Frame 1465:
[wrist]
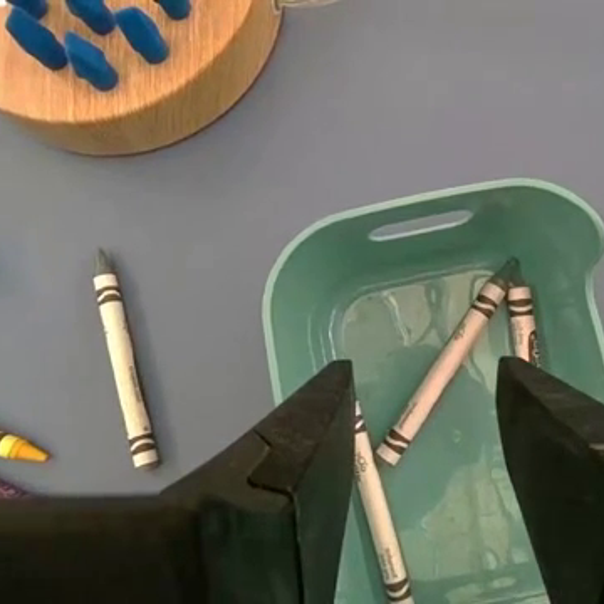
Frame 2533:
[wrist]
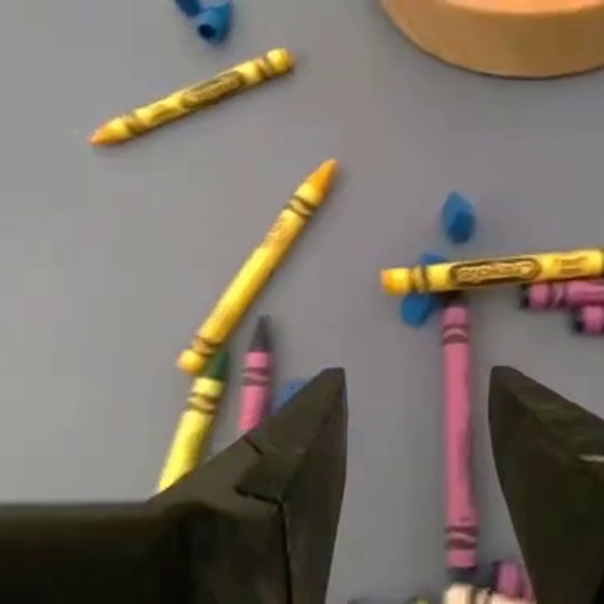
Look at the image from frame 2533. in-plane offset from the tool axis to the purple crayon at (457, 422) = Right 0.015 metres and down 0.039 metres
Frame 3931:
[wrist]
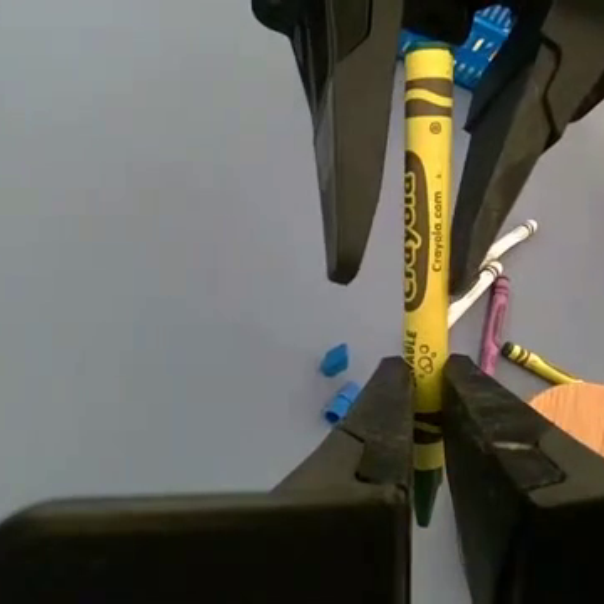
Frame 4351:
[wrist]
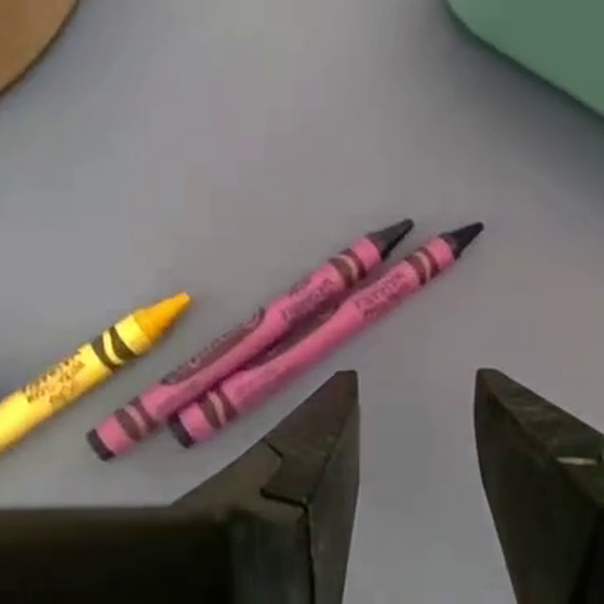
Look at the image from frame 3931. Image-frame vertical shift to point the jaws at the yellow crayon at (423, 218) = Up
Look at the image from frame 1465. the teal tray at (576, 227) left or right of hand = Right
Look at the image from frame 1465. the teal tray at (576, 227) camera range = 0.174 metres
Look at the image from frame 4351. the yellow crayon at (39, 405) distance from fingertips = 0.086 metres
